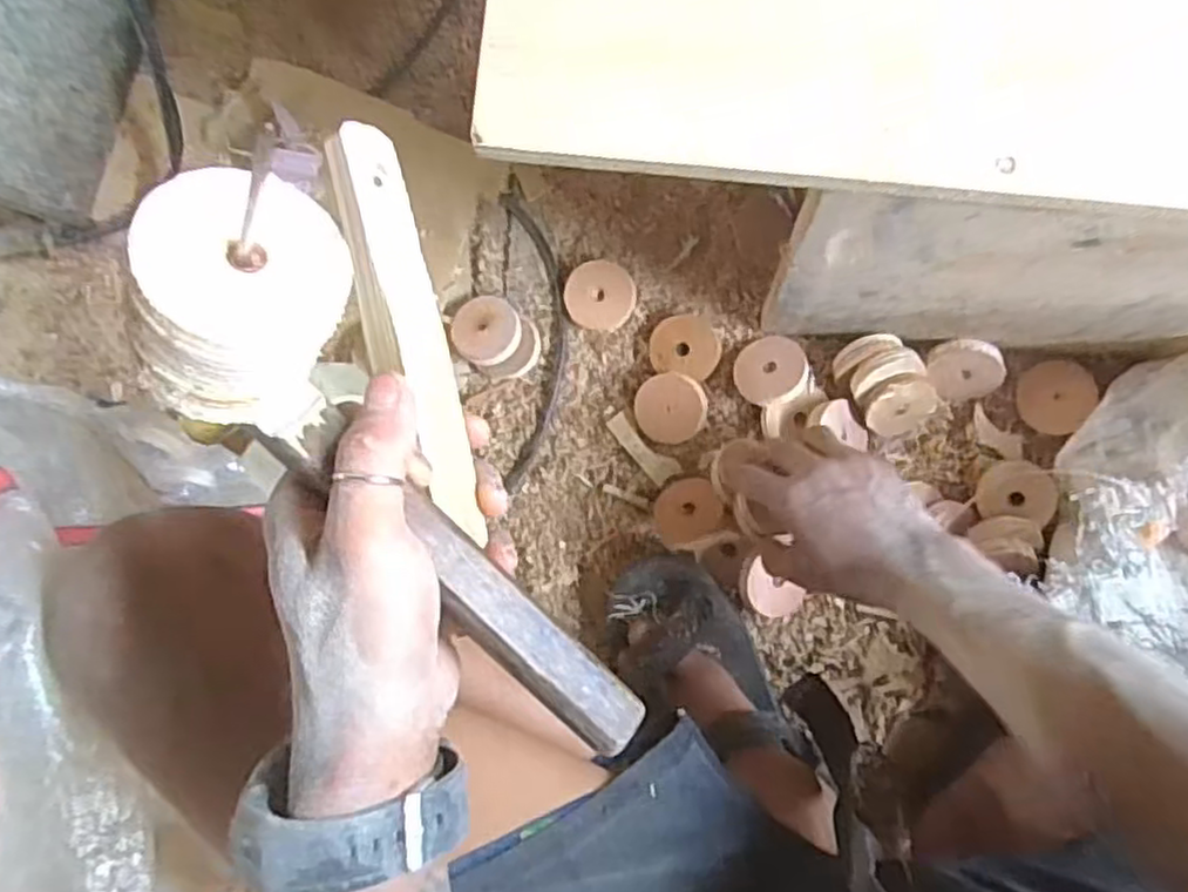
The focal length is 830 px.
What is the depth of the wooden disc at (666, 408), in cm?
59.9
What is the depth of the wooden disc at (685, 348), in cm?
60.6
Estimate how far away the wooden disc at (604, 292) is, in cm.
61.4
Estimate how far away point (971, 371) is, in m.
0.56
